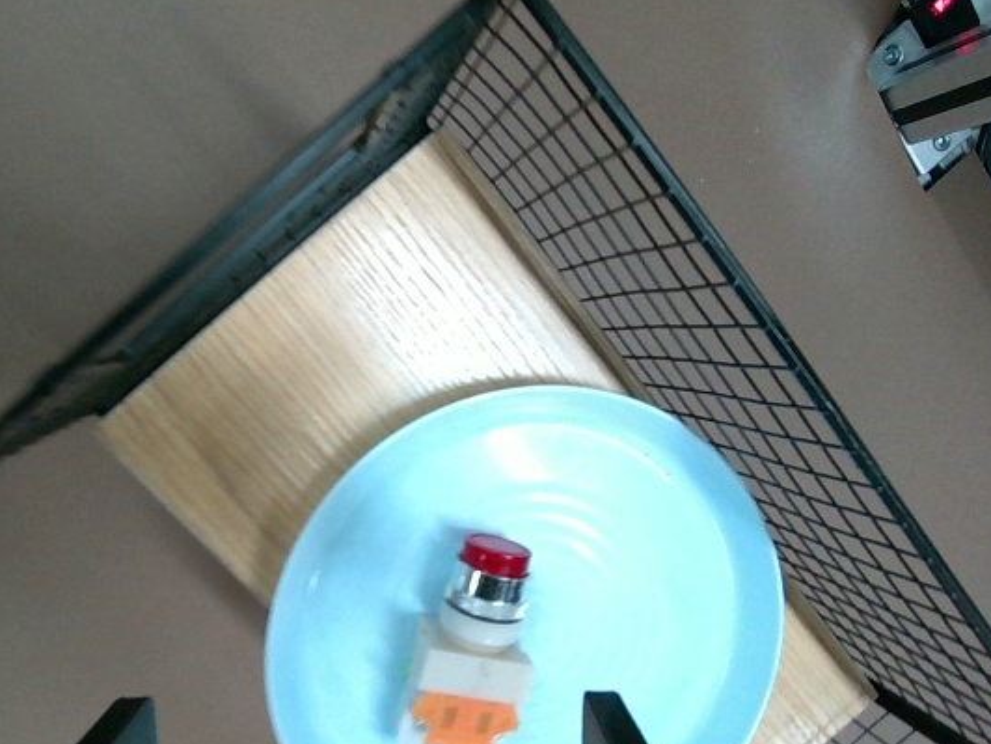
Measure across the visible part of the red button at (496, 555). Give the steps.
Real size ≈ 2.1 cm
Edge pixels: (465, 545), (527, 566)
Size in the image = √((527 - 465)² + (566 - 545)²) = 65 px
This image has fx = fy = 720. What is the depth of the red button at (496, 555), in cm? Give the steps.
Distance = focal length × real size / size in the image = 720 × 2.1 / 65 = 23.3 cm
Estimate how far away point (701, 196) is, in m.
0.413
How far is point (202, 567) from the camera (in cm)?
40.7
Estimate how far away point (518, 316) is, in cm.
24.8
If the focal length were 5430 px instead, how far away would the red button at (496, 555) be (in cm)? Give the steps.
Distance = focal length × real size / size in the image = 5430 × 2.1 / 65 = 175.4 cm
